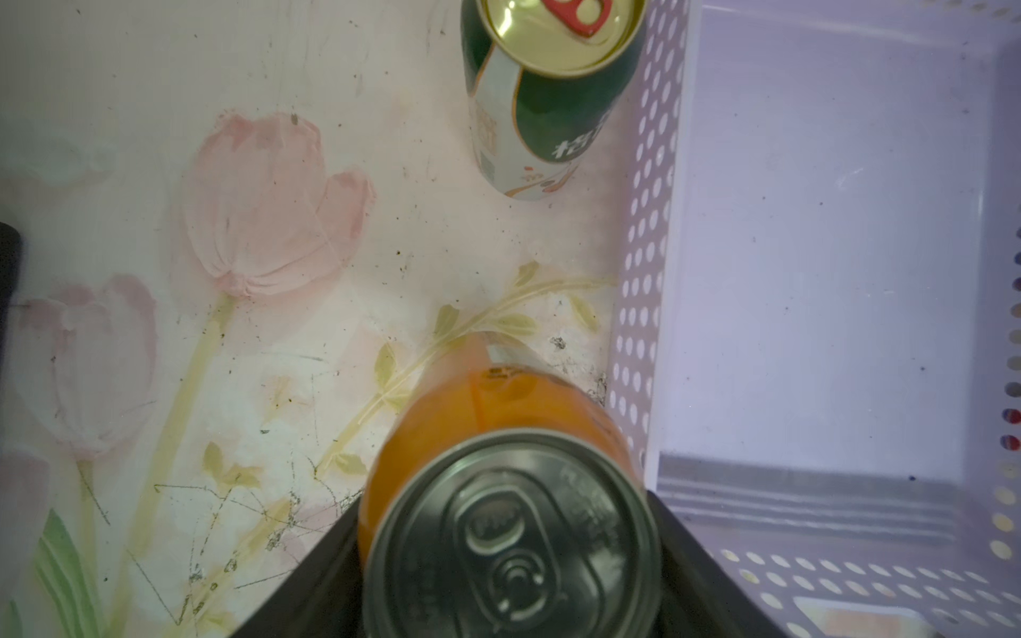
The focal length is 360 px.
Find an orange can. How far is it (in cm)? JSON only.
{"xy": [508, 539], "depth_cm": 6.6}
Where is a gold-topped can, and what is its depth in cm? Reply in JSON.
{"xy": [551, 54], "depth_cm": 11.2}
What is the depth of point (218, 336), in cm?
21.6
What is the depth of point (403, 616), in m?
0.06
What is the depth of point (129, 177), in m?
0.21
